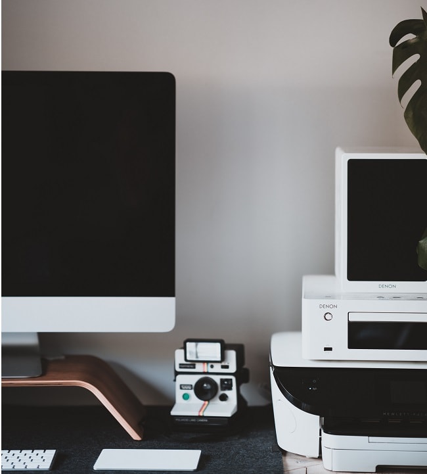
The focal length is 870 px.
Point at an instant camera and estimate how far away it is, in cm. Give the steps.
Position in the image: (209, 384)
Edge pixels: (202, 429), (215, 339)
Size in pixels = √((215 − 202)² + (429 − 339)²) = 91 px
Real size ≈ 14.9 cm
Depth = focal length × real size ÷ size in pixels = 870 × 14.9 ÷ 91 = 142.5 cm
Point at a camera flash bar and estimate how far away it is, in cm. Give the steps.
Position in the image: (203, 350)
Edge pixels: (184, 350), (223, 350)
Size in pixels = 223 − 184 = 39 px
Real size ≈ 6.5 cm
Depth = focal length × real size ÷ size in pixels = 870 × 6.5 ÷ 39 = 145.0 cm
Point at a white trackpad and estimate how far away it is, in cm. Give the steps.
Position in the image: (148, 459)
Edge pixels: (94, 463), (200, 457)
Size in pixels = √((200 − 94)² + (463 − 457)²) = 106 px
Real size ≈ 15.8 cm
Depth = focal length × real size ÷ size in pixels = 870 × 15.8 ÷ 106 = 129.7 cm
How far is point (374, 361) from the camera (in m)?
1.291
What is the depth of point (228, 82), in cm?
157.7
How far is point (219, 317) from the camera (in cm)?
160.3
